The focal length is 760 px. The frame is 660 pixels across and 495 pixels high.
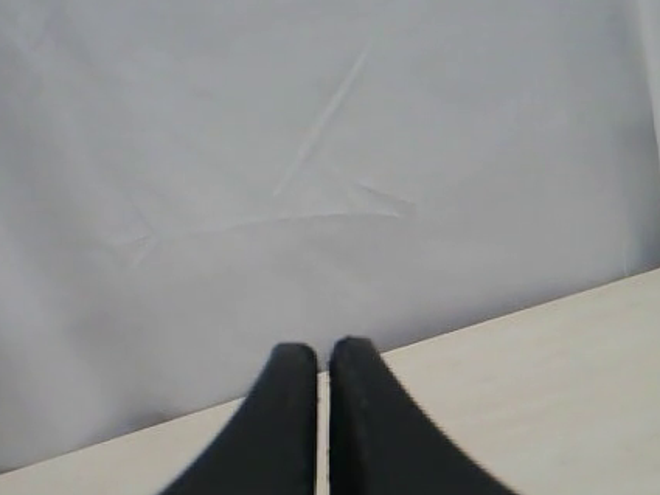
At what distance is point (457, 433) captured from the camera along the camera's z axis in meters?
0.576

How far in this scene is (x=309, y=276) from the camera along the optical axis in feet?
2.450

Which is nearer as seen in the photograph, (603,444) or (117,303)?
(603,444)

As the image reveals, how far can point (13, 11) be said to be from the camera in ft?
2.238

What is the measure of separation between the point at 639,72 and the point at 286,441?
0.730 metres

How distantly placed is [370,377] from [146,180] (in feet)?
2.128

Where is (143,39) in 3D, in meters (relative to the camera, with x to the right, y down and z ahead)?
(-0.172, -0.192, 0.695)

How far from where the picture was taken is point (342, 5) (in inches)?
27.59

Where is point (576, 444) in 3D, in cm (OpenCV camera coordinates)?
(16.3, 13.0, 52.2)

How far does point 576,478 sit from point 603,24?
430 mm

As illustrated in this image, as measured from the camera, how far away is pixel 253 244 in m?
0.737

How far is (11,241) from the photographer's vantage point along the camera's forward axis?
726mm

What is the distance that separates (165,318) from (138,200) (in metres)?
0.119

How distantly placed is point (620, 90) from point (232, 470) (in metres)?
0.731

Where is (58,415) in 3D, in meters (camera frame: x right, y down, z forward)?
(-0.272, 0.167, 0.764)

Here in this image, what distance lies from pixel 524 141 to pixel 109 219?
0.402 meters

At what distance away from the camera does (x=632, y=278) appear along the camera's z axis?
734 mm

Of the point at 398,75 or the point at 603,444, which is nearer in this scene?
the point at 603,444

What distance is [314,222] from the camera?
0.737 meters

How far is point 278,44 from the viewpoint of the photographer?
704mm
